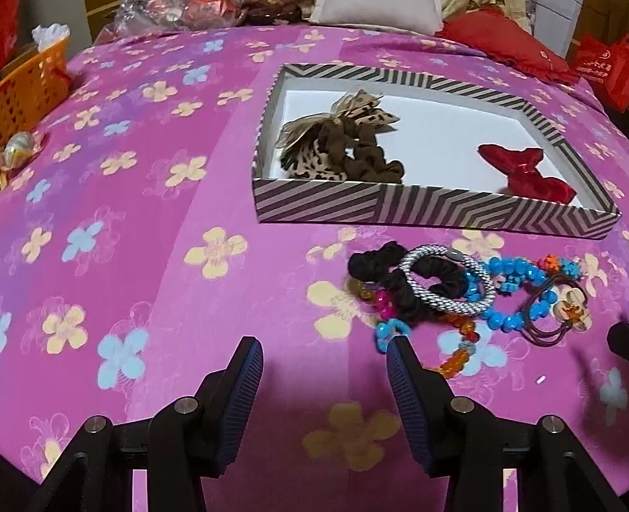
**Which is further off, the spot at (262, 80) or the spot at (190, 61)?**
spot at (190, 61)

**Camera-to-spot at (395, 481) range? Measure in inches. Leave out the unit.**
4.7

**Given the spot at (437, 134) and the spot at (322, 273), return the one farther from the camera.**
spot at (437, 134)

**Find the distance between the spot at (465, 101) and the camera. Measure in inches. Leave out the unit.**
13.5

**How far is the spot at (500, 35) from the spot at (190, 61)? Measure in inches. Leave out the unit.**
30.1

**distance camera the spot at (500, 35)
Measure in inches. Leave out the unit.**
23.3

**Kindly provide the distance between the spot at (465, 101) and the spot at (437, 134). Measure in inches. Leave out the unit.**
4.2

